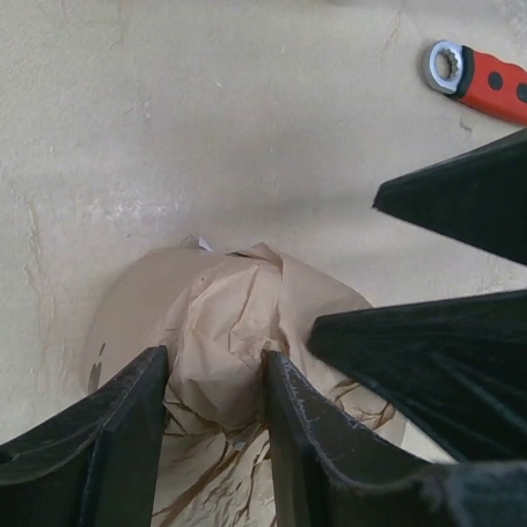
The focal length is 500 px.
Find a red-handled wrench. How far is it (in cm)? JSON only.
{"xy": [485, 81], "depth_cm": 33.3}
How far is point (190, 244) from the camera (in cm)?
27.0
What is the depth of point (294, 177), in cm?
29.3
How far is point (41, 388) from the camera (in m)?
0.244
